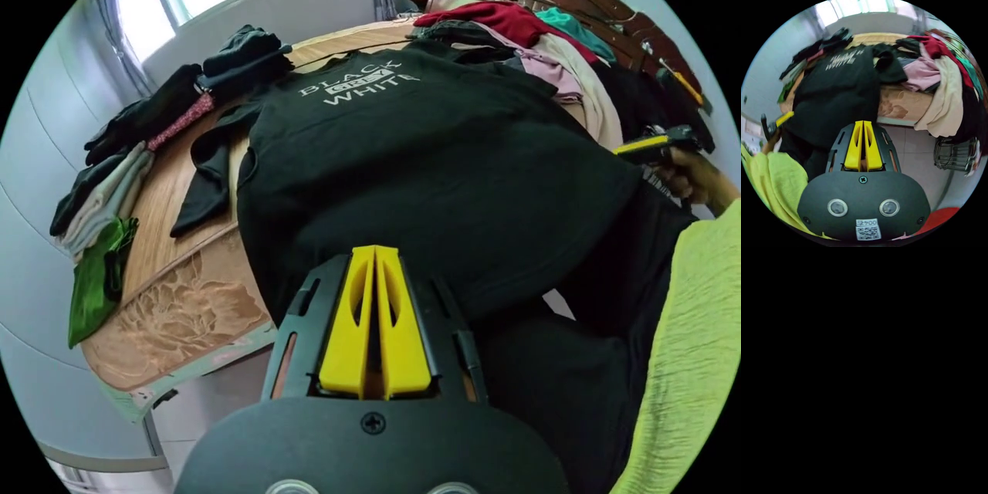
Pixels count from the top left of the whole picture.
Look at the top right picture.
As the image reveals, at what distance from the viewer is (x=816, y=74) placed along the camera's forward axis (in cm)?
45.1

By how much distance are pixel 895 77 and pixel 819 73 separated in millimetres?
594

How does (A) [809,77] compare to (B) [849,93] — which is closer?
(B) [849,93]

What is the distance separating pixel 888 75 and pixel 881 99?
140mm

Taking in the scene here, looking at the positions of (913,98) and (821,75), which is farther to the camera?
(821,75)

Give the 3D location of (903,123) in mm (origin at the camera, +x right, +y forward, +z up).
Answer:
(289, 490, 17)

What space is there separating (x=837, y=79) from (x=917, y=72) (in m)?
0.47

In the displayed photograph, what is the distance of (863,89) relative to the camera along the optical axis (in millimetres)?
315

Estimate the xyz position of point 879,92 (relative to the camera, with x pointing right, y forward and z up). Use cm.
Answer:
(7.4, 33.1, 16.7)

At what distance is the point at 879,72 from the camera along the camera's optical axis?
324 mm

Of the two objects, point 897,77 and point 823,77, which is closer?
point 897,77

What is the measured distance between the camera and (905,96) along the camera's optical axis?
0.31 m

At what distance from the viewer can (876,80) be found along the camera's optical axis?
310 millimetres

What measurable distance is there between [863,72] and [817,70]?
530 millimetres

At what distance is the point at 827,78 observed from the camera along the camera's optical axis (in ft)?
1.30

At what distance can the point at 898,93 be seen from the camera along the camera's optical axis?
31.5 cm

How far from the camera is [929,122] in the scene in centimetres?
40.5

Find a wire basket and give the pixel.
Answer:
[954, 154]
